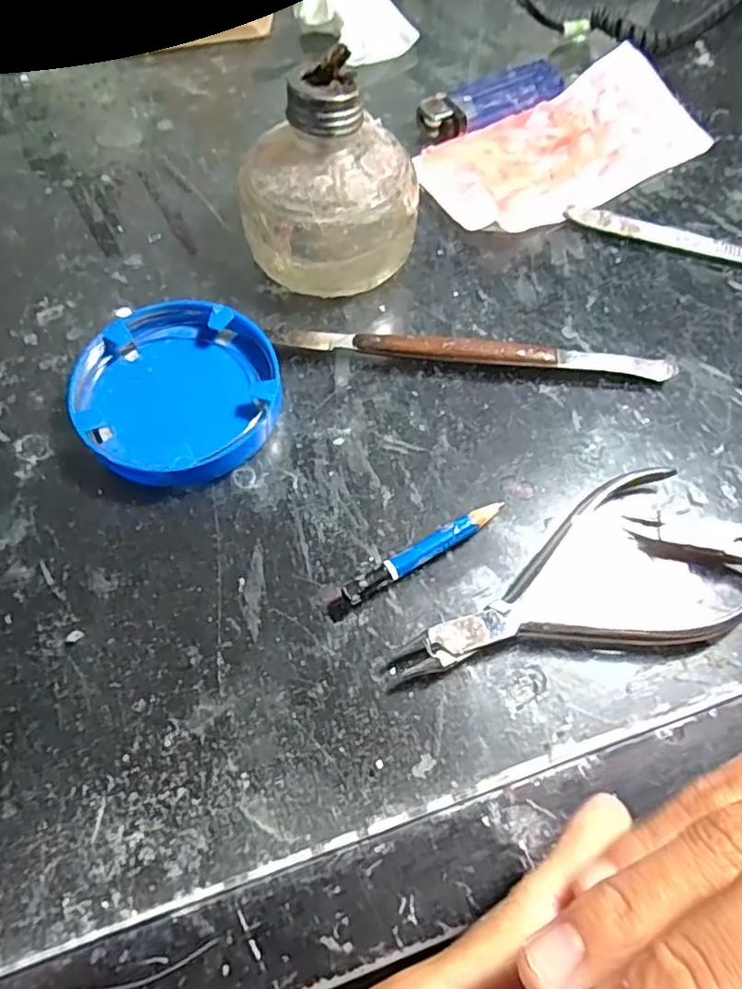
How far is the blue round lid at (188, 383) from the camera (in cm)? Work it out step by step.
Edges: (67, 394), (282, 394)
Actual span parallel to the image plane ≈ 8.6 cm
Span in the image = 282 − 67 = 215 px
Focal length ≈ 640 px
Distance = focal length × actual span / span in the image = 640 × 8.6 / 215 = 25.6 cm
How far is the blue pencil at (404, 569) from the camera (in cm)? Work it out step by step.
Edges: (327, 614), (502, 503)
Actual span parallel to the image plane ≈ 7.4 cm
Span in the image = √((502 − 327)² + (614 − 503)²) = 207 px
Distance = focal length × actual span / span in the image = 640 × 7.4 / 207 = 22.9 cm
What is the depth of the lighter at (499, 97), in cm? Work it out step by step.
Edges: (418, 126), (561, 75)
Actual span parallel to the image plane ≈ 8.0 cm
Span in the image = √((561 − 418)² + (126 − 75)²) = 152 px
Distance = focal length × actual span / span in the image = 640 × 8.0 / 152 = 33.7 cm
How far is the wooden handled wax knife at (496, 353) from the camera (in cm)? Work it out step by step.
Edges: (267, 333), (676, 369)
Actual span parallel to the image plane ≈ 17.1 cm
Span in the image = √((676 − 267)² + (369 − 333)²) = 411 px
Distance = focal length × actual span / span in the image = 640 × 17.1 / 411 = 26.6 cm
